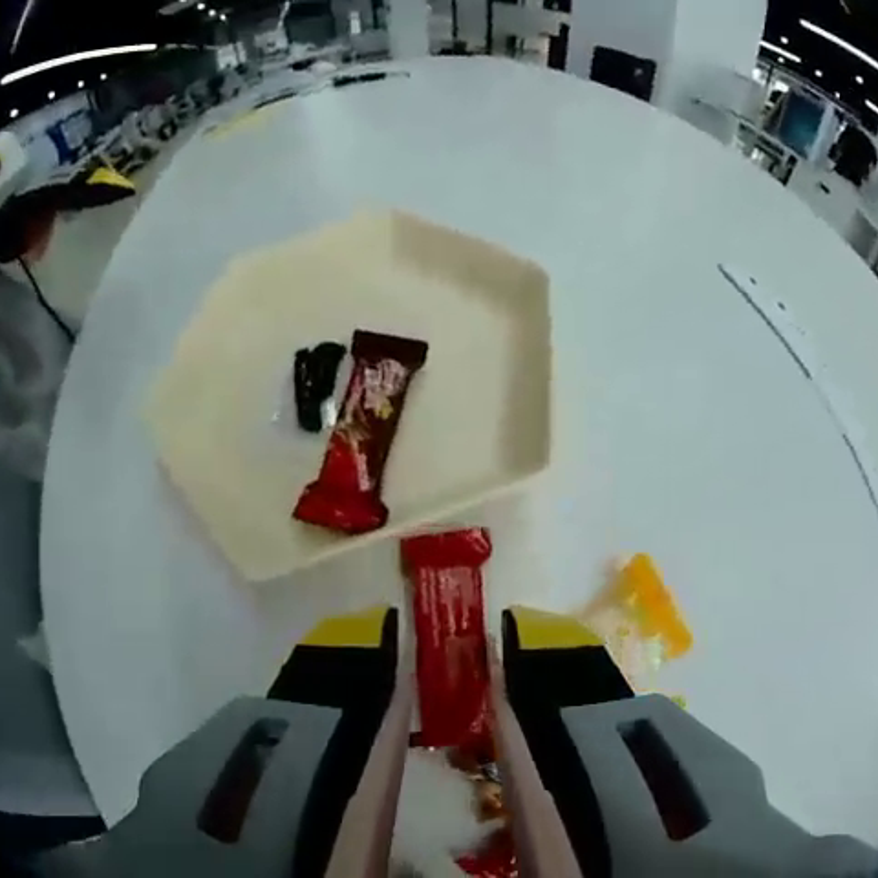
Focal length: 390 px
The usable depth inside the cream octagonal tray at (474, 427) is 0.025 m.
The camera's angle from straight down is 28°.
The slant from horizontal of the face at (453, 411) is 2°.
